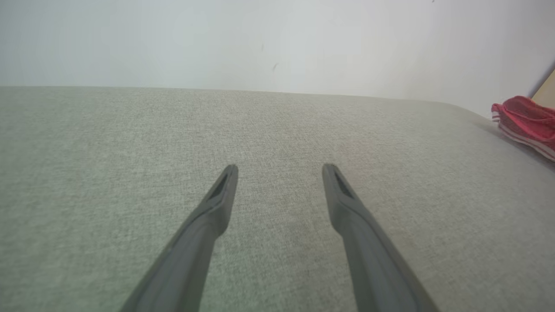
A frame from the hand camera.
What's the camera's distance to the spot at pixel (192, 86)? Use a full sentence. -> Relative to the camera, the spot at pixel (192, 86) sits at a depth of 431 mm.
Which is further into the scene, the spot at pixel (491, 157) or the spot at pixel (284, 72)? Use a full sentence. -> Of the spot at pixel (491, 157) and the spot at pixel (284, 72), the one with the larger depth is the spot at pixel (284, 72).
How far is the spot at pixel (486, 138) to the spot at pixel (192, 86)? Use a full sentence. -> The distance from the spot at pixel (486, 138) to the spot at pixel (192, 86) is 526 mm.
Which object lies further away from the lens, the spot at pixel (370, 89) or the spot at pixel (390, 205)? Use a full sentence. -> Between the spot at pixel (370, 89) and the spot at pixel (390, 205), the one lying at greater depth is the spot at pixel (370, 89).
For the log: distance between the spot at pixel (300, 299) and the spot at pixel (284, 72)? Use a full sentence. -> The distance from the spot at pixel (300, 299) to the spot at pixel (284, 72) is 467 mm.
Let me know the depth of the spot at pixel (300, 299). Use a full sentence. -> From the lens, the spot at pixel (300, 299) is about 89 mm away.
